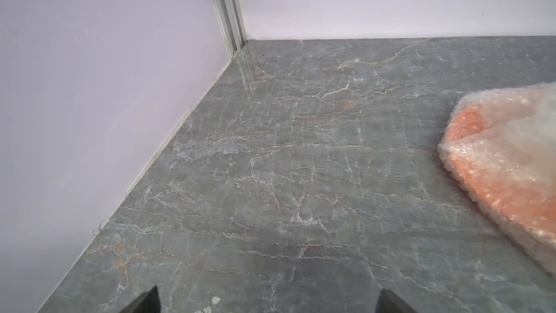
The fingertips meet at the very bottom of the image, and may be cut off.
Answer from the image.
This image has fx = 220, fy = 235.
* **left-right and up-down from the gripper's centerline to the bubble wrap sheet at (506, 146) (inches; positive means right and down):** [+8.9, -0.9]
